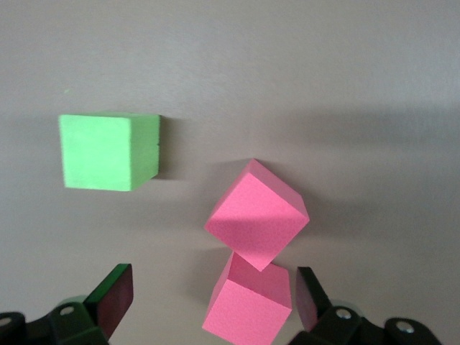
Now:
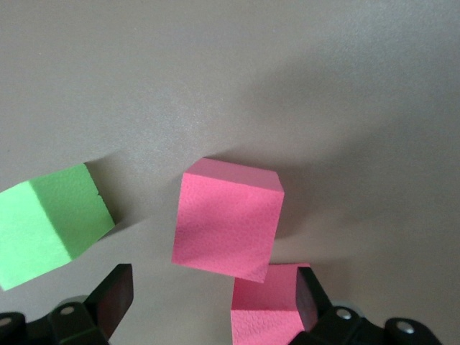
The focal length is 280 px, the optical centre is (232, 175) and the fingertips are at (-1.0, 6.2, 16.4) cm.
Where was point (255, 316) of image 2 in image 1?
[242, 291]
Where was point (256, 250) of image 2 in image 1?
[269, 248]
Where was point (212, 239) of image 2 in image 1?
[242, 226]
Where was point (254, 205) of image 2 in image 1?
[285, 218]
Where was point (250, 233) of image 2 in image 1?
[271, 235]
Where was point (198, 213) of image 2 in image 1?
[242, 204]
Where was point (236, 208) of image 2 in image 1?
[271, 214]
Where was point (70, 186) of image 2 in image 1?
[146, 132]
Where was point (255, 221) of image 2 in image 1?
[279, 228]
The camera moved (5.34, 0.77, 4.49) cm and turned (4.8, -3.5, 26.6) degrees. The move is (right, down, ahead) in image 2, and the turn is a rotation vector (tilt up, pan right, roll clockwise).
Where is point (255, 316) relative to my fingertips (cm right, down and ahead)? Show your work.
In image 1: (242, 291)
Lens distortion: small
Without the rotation = (242, 291) rotated by (-4.8, 3.5, -26.6) degrees = (318, 298)
Disparity in x = 318 − 255 = 63 px
Pixels from centre = 318 − 232 = 86 px
Depth = (focal length × move right − pixels from centre × move ahead) ÷ disparity = (280 × 5.34 − 86 × 4.49) ÷ 63 = (1495.2 − 386.14) ÷ 63 = 1109.06 ÷ 63 = 17.6 cm
Right of the camera = (x − centre x) × depth ÷ focal length = (255 − 232) × 17.6 ÷ 280 = 1.4 cm
Down from the camera = (y − centre y) × depth ÷ focal length = (316 − 175) × 17.6 ÷ 280 = 8.9 cm
From the fingertips = (right, down, depth) − fingertips = (1.4, 8.9, 17.6) − (-1.0, 6.2, 16.4) = (2.4, 2.7, 1.2) cm
Would closing now pinch that exact spot? no
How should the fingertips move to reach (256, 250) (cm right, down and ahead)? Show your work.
In image 1: (269, 248)
Lens distortion: small
Without the rotation = (269, 248) rotated by (-4.8, 3.5, -26.6) degrees = (322, 245)
Disparity in x = 322 − 256 = 66 px
Pixels from centre = 322 − 232 = 90 px
Depth = (focal length × move right − pixels from centre × move ahead) ÷ disparity = (280 × 5.34 − 90 × 4.49) ÷ 66 = (1495.2 − 404.1) ÷ 66 = 1091.1 ÷ 66 = 16.5 cm
Right of the camera = (x − centre x) × depth ÷ focal length = (256 − 232) × 16.5 ÷ 280 = 1.4 cm
Down from the camera = (y − centre y) × depth ÷ focal length = (250 − 175) × 16.5 ÷ 280 = 4.4 cm
From the fingertips = (right, down, depth) − fingertips = (1.4, 4.4, 16.5) − (-1.0, 6.2, 16.4) = (2.4, -1.8, 0.1) cm
Would closing now pinch that exact spot? maybe
